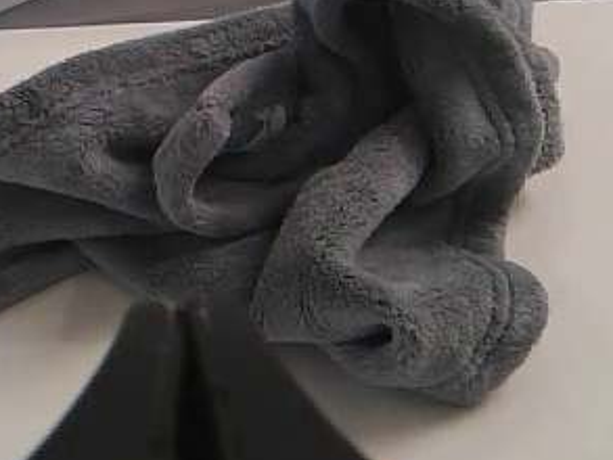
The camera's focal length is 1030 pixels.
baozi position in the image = No baozi in view.
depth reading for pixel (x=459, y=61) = 0.427 metres.
